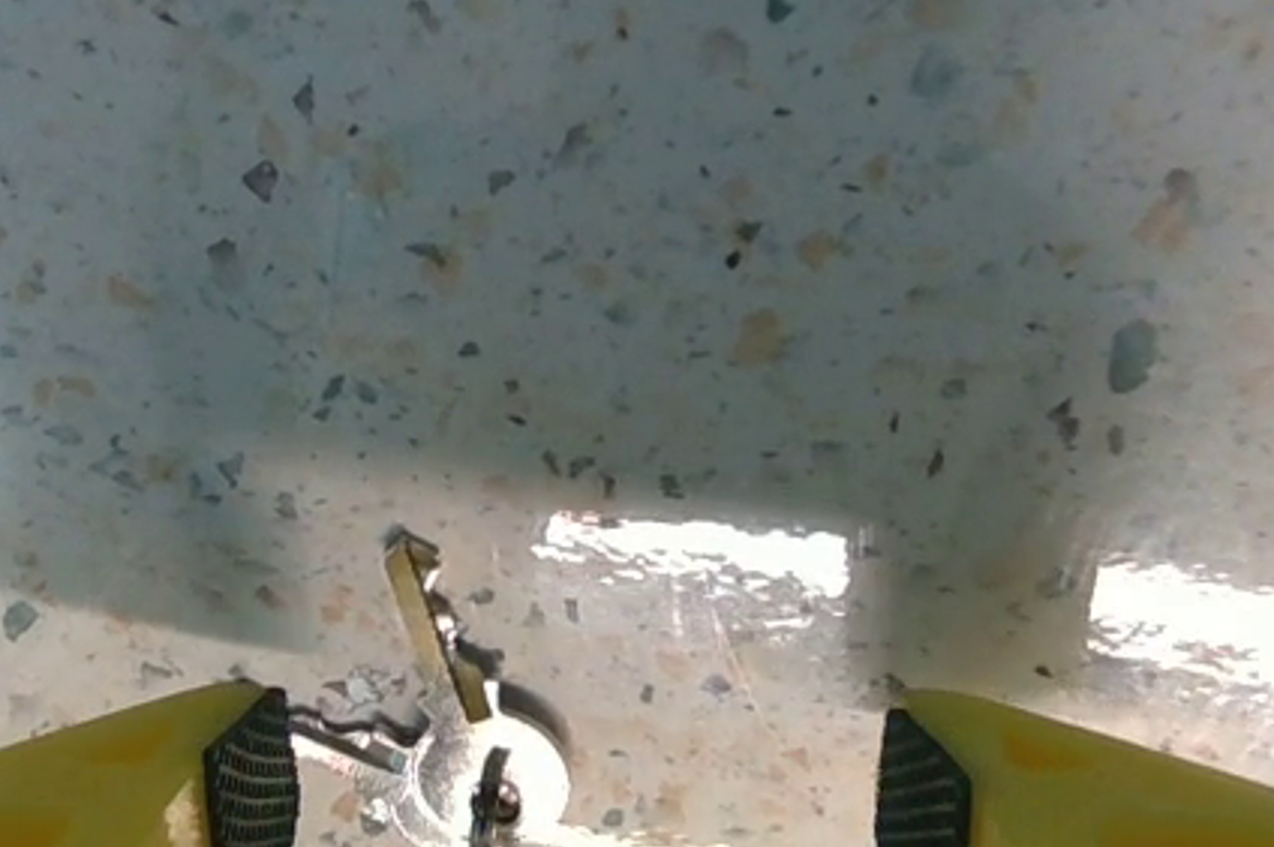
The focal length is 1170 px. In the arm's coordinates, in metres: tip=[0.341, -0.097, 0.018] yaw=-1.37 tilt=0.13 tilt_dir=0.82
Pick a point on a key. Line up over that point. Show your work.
Key: at (419, 776)
Going straight down, the gripper lands at: (584, 683)
Gap right in the image ≈ -0.016 m
Gap up in the image ≈ -0.011 m
Image right, in the arm's axes = (cos(yaw), sin(yaw)) = (cos(-1.37), sin(-1.37)) = (0.199, -0.980)
Image up, in the arm's axes = (-sin(yaw), cos(yaw)) = (0.980, 0.199)
Move = gap right × image right + gap up × image up = -0.016 × (0.199, -0.980) + (-0.011) × (0.980, 0.199) = (-0.014, 0.013) m
Goal = tip + move = (0.341, -0.097) + (-0.014, 0.013) = (0.327, -0.084) m
Distance to move = √((-0.014)² + 0.013²) = 0.019 m
Lined up already (within 0.02 m)? 0.019 < 0.02, so yes
